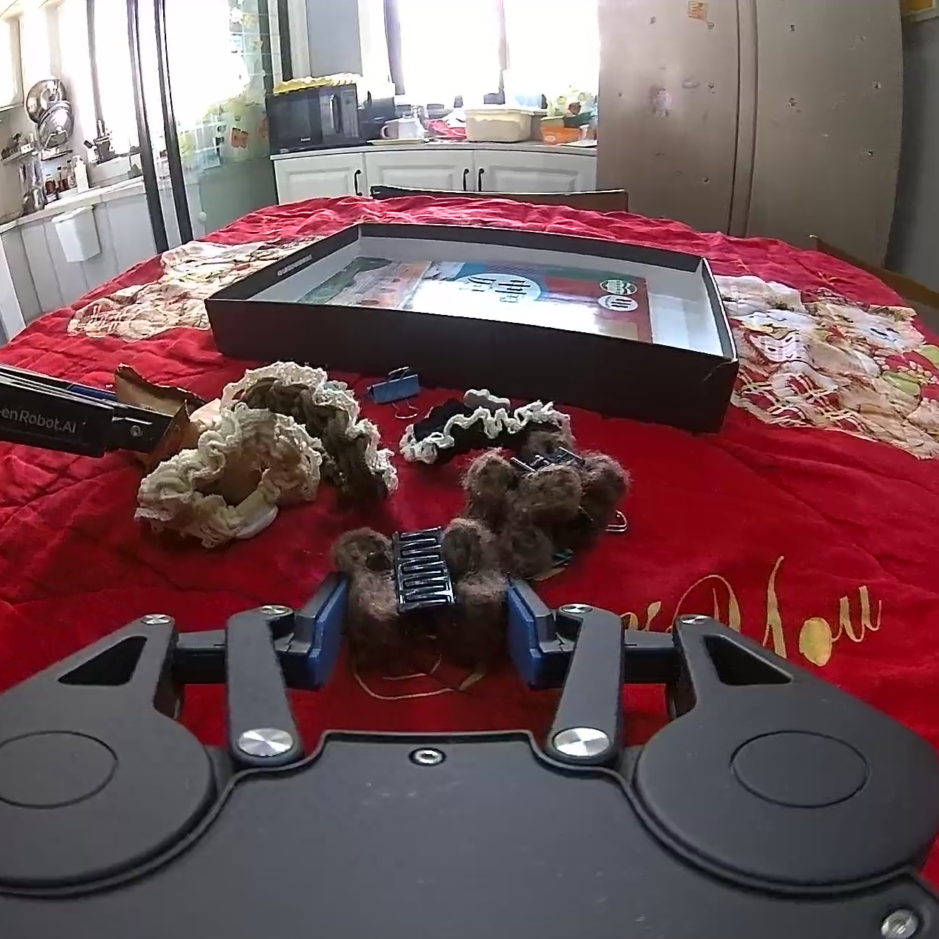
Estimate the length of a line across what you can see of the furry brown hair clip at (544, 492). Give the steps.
Actual span ≈ 4.1 cm
Edge pixels: (517, 455), (583, 547)
Span in the image = √((583 - 517)² + (547 - 455)²) = 113 px
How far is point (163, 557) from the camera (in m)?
0.193
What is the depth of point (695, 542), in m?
0.186
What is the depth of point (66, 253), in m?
2.415
